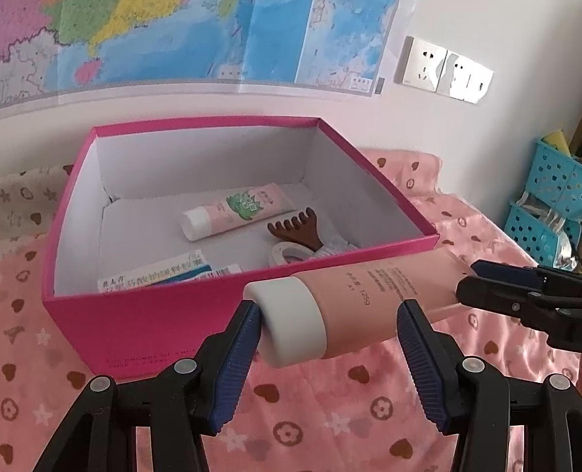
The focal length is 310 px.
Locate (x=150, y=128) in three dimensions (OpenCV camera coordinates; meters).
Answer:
(-0.164, -0.119, 0.311)

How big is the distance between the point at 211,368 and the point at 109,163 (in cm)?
33.1

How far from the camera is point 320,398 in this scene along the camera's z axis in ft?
0.707

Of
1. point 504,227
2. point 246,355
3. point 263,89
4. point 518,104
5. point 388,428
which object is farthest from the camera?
point 504,227

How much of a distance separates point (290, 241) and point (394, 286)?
195 mm

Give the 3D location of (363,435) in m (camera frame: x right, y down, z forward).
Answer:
(0.050, 0.152, 0.192)

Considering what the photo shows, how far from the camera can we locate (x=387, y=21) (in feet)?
1.156

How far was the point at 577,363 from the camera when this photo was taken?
234 mm

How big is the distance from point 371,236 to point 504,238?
0.302 m

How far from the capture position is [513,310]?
129mm

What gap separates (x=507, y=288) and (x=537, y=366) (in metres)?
0.212

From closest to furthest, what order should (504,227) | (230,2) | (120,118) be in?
(230,2) → (120,118) → (504,227)

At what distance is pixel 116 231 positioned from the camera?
1.020 ft

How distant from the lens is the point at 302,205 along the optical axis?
40.8cm

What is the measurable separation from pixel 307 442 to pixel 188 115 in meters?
0.374

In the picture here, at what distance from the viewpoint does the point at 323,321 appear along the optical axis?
0.392 feet

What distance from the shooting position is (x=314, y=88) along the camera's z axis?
15.51 inches

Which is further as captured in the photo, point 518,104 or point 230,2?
point 518,104

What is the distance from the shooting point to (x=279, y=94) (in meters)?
0.384

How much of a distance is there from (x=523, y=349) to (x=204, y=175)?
1.450 ft

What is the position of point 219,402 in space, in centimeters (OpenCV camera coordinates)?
(-1.9, 4.2, 6.8)

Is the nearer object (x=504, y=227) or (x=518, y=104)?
(x=518, y=104)

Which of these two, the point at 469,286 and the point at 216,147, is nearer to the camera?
the point at 469,286
